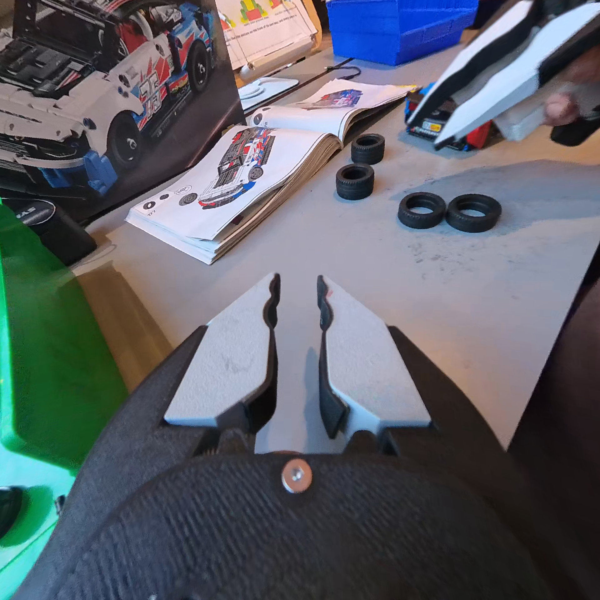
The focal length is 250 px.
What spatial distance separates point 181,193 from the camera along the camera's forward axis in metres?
0.357

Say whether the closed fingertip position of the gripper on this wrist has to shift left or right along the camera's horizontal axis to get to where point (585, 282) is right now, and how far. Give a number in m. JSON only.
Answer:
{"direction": "right", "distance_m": 0.223}

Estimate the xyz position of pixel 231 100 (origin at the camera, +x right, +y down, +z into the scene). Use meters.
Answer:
(-0.112, -0.328, 0.413)

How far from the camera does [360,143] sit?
344 mm

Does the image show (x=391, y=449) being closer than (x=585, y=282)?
Yes

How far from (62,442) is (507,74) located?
1.061 feet

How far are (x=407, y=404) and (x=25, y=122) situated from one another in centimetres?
45.4

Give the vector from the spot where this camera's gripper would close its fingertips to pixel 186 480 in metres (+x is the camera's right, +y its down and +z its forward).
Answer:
(-0.022, 0.050, -0.103)

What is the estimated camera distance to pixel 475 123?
191mm

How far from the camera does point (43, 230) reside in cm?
27.0

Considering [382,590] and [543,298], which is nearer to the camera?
[382,590]

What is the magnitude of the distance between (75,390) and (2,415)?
0.047 meters

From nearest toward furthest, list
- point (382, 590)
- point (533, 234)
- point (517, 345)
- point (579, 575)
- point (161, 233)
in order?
point (382, 590) < point (579, 575) < point (517, 345) < point (533, 234) < point (161, 233)

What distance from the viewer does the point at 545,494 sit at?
12.6 centimetres

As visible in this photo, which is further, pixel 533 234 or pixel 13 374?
pixel 533 234

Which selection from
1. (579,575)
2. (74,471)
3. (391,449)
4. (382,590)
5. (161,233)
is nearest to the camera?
(382,590)

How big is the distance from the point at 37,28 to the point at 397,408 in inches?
18.15

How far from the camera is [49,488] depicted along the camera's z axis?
0.527 ft

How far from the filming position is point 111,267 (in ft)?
0.959

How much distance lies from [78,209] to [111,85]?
161 mm

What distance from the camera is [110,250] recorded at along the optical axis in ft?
1.030

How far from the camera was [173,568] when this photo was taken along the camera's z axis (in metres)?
0.039

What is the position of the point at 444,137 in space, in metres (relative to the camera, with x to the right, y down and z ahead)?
(0.115, -0.130, 0.202)

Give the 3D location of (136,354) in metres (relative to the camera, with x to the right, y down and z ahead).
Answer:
(-0.139, 0.046, 0.214)

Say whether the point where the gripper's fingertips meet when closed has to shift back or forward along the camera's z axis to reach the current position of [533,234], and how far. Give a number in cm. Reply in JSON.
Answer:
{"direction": "forward", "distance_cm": 6.8}

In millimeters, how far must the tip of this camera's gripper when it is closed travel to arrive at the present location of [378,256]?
114

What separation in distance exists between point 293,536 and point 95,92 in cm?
46.4
